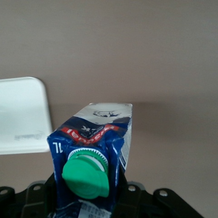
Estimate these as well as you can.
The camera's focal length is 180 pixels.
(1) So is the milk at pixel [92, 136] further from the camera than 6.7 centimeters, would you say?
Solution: Yes.
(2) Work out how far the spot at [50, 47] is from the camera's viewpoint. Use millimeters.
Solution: 448 millimeters.
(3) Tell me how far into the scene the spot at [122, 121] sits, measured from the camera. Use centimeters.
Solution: 18 centimeters.
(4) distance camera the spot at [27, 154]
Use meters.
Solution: 0.53 meters.
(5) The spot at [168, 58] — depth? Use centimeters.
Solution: 45 centimeters.
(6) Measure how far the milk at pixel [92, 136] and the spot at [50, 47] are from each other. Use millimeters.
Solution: 385 millimeters.
